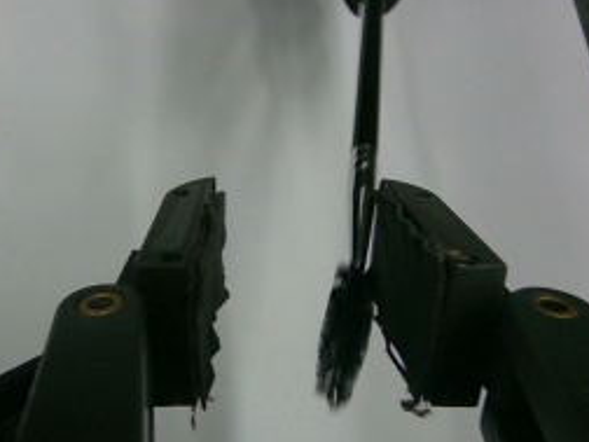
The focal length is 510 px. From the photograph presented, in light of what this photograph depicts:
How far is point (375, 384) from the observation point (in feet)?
0.696

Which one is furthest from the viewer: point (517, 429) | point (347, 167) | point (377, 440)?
point (347, 167)

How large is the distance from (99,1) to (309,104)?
0.116m

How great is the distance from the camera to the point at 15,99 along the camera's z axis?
0.224 metres

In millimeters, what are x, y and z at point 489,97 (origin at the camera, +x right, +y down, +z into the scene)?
(89, -58, 241)

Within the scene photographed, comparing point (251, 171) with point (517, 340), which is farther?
point (251, 171)

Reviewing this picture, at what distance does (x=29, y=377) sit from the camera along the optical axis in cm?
6.7

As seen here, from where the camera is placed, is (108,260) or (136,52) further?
(136,52)

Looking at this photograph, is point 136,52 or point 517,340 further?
point 136,52

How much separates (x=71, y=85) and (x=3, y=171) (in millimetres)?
51

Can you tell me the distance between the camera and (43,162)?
21.9 centimetres

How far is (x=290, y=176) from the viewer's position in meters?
0.227

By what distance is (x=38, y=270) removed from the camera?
0.689 ft

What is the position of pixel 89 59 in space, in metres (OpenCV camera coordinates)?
(-0.098, -0.077, 0.231)

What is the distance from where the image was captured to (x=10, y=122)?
222mm

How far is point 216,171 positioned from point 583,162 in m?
0.164

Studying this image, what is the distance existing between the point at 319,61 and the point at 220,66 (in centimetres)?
4.6

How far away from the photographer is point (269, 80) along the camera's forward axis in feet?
0.771

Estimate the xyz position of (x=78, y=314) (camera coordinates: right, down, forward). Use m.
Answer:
(-0.030, 0.013, 0.069)

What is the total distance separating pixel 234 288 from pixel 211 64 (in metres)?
0.106

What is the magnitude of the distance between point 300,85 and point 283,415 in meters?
0.145

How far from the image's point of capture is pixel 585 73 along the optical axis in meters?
0.246

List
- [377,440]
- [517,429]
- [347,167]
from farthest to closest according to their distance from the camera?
[347,167] → [377,440] → [517,429]
